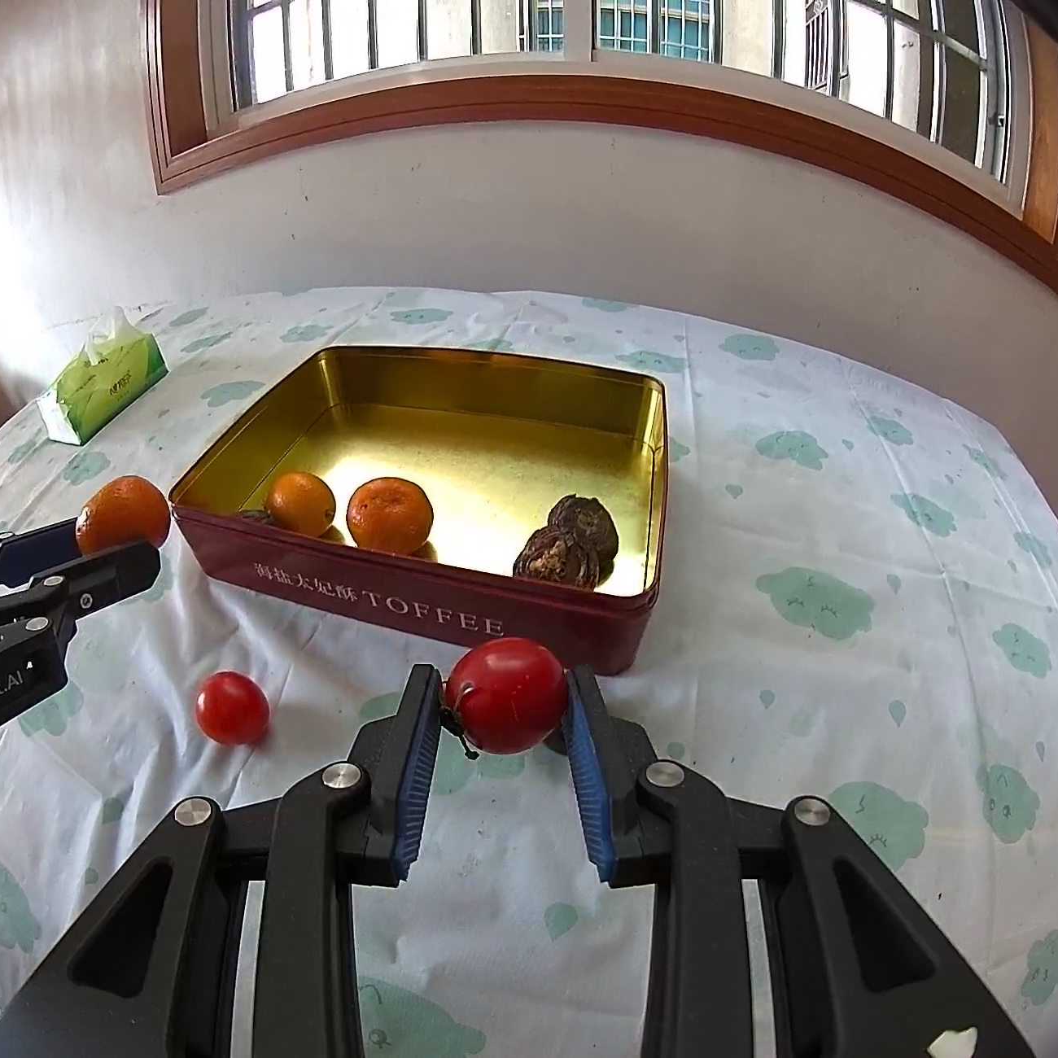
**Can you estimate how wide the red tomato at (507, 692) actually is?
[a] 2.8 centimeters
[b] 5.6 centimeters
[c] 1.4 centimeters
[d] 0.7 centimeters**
a

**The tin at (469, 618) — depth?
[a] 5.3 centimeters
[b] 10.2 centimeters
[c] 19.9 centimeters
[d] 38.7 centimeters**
c

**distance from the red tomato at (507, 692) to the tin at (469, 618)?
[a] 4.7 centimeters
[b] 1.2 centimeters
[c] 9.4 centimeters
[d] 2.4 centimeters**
c

